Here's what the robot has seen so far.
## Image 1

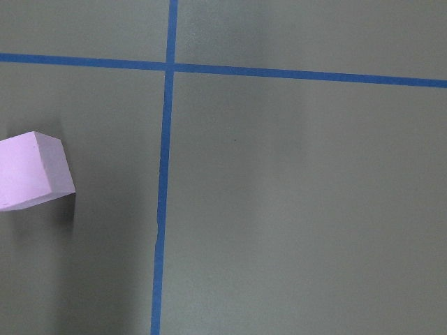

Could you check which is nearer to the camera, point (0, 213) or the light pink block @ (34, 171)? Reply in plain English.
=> That's the light pink block @ (34, 171).
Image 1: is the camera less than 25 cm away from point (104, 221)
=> no
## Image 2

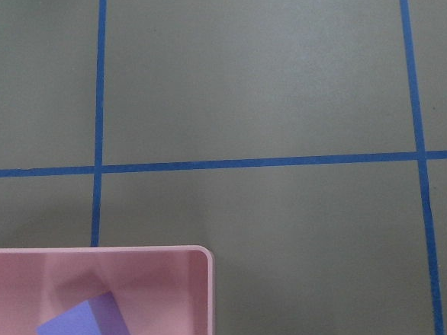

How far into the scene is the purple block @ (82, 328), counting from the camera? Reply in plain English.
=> The purple block @ (82, 328) sits about 35.6 cm away.
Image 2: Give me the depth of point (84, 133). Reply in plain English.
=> About 45.9 cm from the camera.
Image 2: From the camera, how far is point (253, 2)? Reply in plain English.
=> It's 46.8 cm away.
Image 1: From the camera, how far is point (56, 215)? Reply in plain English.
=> It's 36.0 cm away.
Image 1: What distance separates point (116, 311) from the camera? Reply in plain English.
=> The camera is 35.7 cm from point (116, 311).
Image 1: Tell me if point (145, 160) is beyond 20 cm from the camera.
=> yes
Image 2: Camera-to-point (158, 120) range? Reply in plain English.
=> About 45.3 cm from the camera.
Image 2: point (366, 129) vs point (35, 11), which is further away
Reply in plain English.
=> Point (35, 11) is the farther one.
